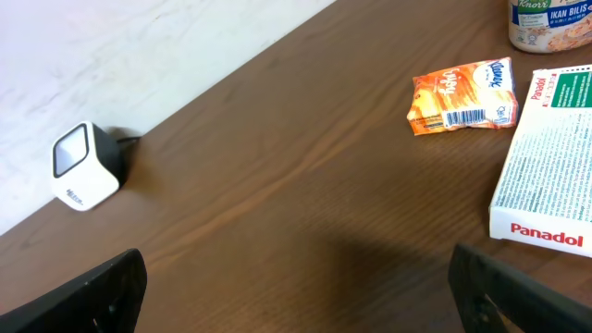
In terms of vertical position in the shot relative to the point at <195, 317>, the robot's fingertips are further up.
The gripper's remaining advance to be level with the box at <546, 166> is 8.3 cm.
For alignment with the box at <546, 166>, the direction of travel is right.
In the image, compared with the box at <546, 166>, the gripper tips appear lower.
